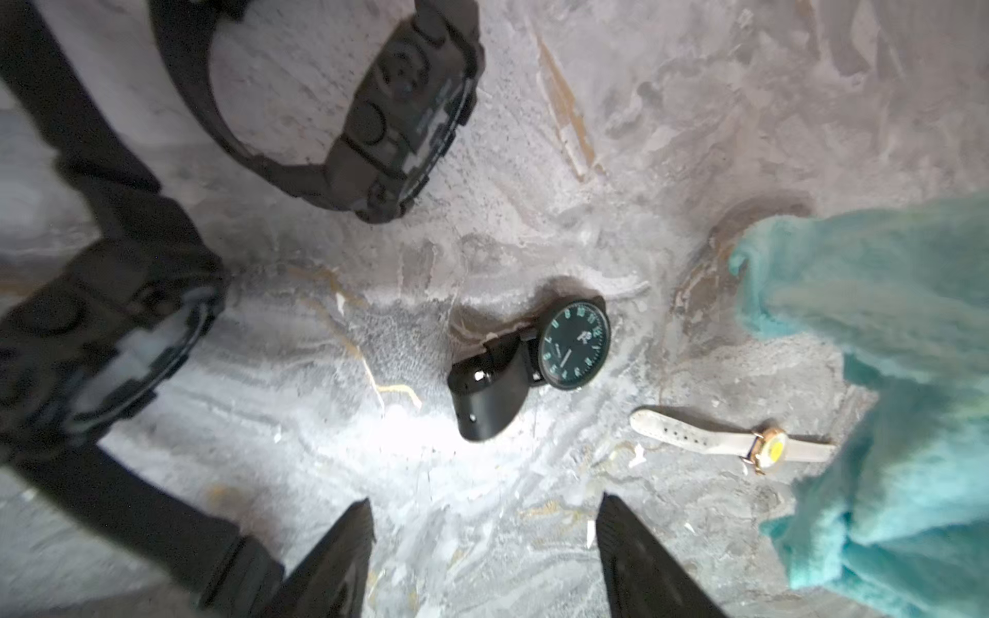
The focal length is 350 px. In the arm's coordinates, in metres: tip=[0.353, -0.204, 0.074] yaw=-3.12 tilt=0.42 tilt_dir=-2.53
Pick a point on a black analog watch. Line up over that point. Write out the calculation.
Black analog watch: at (573, 346)
Where the gripper would land: (437, 408)
Offset right in the picture: about 0.060 m
Offset up in the picture: about 0.023 m
Picture right, in the arm's axes = (cos(yaw), sin(yaw)) = (cos(-3.12), sin(-3.12)) = (-1.000, -0.022)
Picture up, in the arm's axes = (-sin(yaw), cos(yaw)) = (0.022, -1.000)
Move = offset right * picture right + offset up * picture up = 0.060 * (-1.000, -0.022) + 0.023 * (0.022, -1.000) = (-0.059, -0.024) m
Target = tip + move = (0.353, -0.204) + (-0.059, -0.024) = (0.294, -0.228) m
Distance to move = sqrt((-0.059)^2 + (-0.024)^2) = 0.064 m
Lined up already (within 0.02 m)? 0.064 >= 0.02, so no
